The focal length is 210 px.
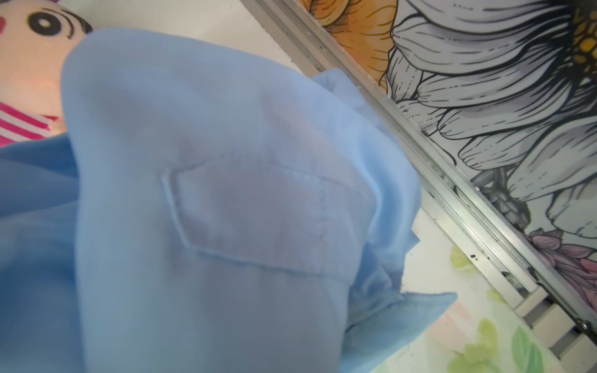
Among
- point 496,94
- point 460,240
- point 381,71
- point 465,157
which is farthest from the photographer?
point 381,71

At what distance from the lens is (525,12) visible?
5.36 inches

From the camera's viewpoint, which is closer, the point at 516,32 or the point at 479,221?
the point at 516,32

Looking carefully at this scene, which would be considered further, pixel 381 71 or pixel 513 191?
pixel 381 71

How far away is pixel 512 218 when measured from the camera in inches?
9.21

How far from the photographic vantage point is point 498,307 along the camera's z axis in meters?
0.186

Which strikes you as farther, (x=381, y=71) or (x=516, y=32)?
(x=381, y=71)

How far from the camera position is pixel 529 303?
196mm

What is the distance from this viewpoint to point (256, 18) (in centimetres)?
26.6

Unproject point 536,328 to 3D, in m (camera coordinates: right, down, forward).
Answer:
(0.218, 0.109, 0.186)

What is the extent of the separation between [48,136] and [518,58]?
39.4 centimetres

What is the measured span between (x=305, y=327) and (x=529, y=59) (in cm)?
22.3

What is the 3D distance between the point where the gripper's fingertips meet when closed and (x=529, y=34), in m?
0.225

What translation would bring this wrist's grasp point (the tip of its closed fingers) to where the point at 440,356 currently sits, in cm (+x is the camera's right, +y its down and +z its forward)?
(13.0, 7.9, 8.8)

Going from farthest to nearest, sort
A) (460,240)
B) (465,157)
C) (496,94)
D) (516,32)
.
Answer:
(465,157) > (460,240) > (496,94) > (516,32)

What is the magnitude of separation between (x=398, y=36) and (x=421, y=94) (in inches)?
2.46

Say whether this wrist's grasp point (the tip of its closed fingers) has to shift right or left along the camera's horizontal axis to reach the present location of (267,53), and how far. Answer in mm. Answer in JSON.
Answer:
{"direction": "left", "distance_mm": 30}

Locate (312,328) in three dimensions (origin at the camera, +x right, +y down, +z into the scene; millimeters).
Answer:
(9, 56, 95)

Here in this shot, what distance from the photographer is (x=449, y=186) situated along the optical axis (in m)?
0.253

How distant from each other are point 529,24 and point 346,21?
7.29 inches

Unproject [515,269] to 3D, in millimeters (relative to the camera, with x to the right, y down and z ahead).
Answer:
(224, 68, 210)

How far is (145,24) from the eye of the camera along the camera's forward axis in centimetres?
27.7

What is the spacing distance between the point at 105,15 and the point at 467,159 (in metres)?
0.495

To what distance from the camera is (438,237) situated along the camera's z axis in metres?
0.200

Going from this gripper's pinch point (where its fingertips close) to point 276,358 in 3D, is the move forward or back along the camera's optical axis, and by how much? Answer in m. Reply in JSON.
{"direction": "back", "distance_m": 0.032}

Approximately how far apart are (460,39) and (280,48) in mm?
178

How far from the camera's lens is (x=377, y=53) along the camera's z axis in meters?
0.254
